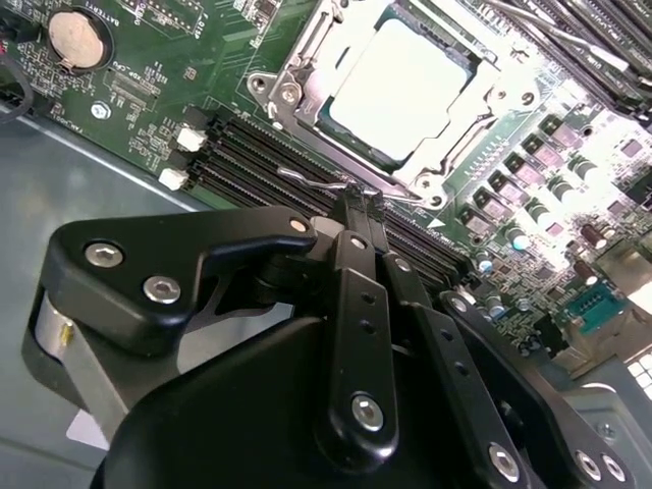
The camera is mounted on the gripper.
From the look of it, the silvery square cpu cover @ <460, 133> is 6.6 inches from the camera.
The range from the camera to the spot at <463, 329> is 4.2 inches.
Out of the spot at <94, 341> and the dull silver cpu @ <402, 86>, the one further from the camera is the dull silver cpu @ <402, 86>.
Relative to the camera, the spot at <370, 82> sits at a depth of 6.1 inches.
In the real scene, the dull silver cpu @ <402, 86> and the silvery square cpu cover @ <460, 133> are separated by 1.3 inches, point to point.
